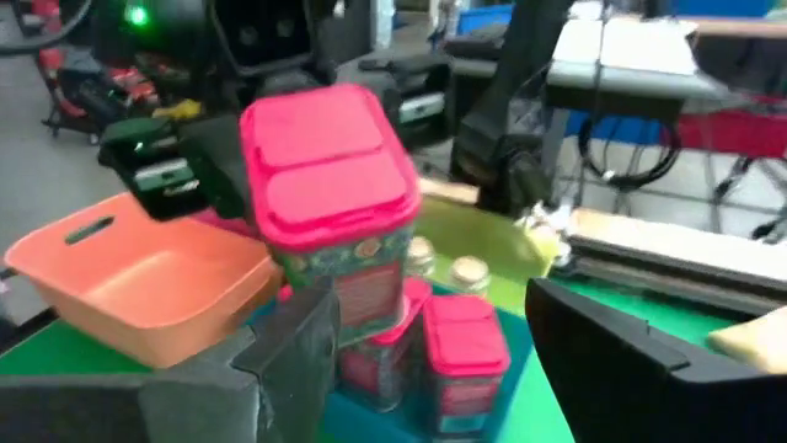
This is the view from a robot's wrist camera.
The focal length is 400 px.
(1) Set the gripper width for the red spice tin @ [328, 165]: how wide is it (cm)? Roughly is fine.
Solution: The real width of the red spice tin @ [328, 165] is roughly 5cm.
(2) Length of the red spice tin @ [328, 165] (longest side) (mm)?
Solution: Based on the photo, the length of the red spice tin @ [328, 165] is estimated at 100mm.
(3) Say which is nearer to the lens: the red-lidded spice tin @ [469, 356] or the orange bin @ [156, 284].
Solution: Comparing the red-lidded spice tin @ [469, 356] with the orange bin @ [156, 284], the nearer to the camera is the red-lidded spice tin.
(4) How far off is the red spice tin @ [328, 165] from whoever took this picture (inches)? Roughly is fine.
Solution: The z-distance from the camera to the red spice tin @ [328, 165] is 5in.
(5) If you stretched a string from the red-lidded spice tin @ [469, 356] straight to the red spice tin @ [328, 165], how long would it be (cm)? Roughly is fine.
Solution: As the crow flies, the red-lidded spice tin @ [469, 356] to the red spice tin @ [328, 165] is 17cm.
